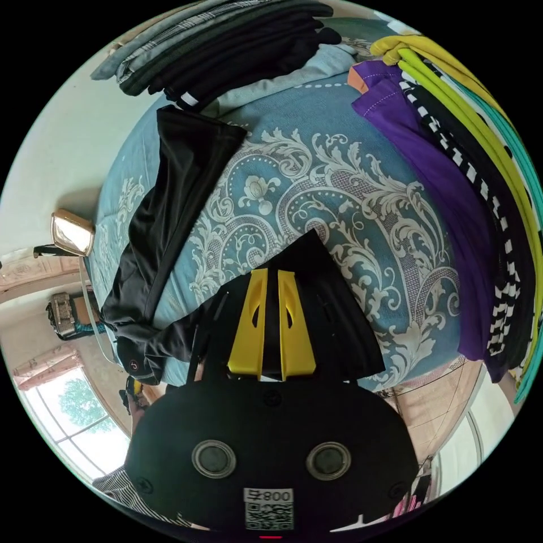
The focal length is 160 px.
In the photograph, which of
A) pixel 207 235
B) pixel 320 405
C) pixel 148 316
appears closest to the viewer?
pixel 320 405

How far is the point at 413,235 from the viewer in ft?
0.47

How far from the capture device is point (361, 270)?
0.565 feet

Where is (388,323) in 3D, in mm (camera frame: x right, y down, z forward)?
(146, 60, 165)

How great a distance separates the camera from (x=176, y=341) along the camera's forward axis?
0.29 meters

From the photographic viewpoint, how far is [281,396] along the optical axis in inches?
1.78

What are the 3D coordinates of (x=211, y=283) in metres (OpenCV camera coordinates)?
(-0.104, 0.012, 0.258)

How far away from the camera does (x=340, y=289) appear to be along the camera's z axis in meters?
0.18

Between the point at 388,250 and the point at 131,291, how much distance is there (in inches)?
25.14

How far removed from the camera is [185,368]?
32.2 centimetres

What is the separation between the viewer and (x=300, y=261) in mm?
191

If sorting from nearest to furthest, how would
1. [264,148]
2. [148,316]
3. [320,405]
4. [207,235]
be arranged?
[320,405]
[264,148]
[207,235]
[148,316]

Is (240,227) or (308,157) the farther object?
(240,227)

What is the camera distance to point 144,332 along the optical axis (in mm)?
362

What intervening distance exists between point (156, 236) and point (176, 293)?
0.14 m

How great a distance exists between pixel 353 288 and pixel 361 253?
44 mm

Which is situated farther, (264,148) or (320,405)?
(264,148)

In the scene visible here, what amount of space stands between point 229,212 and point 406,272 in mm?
255

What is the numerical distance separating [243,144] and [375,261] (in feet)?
0.84

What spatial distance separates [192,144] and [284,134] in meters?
0.16

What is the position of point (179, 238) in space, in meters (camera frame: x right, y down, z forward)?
(-0.177, -0.070, 0.267)

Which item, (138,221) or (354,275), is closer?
(354,275)

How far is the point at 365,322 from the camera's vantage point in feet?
0.57
